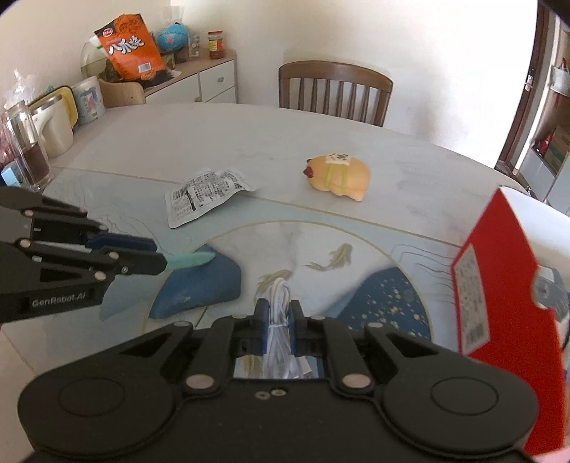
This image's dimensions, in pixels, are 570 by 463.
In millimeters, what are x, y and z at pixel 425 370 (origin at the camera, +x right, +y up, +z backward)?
(37, -32, -54)

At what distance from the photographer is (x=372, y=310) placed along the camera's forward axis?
21.0 cm

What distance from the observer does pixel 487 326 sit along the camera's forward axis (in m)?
0.148

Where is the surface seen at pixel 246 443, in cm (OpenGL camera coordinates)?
(-0.6, -3.5, -3.6)

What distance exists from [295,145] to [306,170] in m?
0.120

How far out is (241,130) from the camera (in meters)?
0.430

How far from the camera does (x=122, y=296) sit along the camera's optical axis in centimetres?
21.3

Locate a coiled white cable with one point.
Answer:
[278,303]

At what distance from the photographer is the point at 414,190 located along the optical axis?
0.328 m

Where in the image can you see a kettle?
(53, 125)

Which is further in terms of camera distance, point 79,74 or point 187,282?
point 79,74

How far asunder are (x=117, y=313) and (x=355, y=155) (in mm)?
374

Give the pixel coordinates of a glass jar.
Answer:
(28,150)

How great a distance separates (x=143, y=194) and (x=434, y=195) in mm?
394

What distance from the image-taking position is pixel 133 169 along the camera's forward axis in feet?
1.171

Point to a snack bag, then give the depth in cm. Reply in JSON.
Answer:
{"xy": [131, 50], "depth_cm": 51.0}

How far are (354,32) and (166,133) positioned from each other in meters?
0.860

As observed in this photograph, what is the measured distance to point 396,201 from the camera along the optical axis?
0.308m

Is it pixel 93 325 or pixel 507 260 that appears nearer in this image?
pixel 507 260

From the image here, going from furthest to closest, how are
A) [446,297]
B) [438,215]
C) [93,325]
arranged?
1. [438,215]
2. [446,297]
3. [93,325]

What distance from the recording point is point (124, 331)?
0.190m

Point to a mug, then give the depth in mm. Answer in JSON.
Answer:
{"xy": [88, 102], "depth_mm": 507}
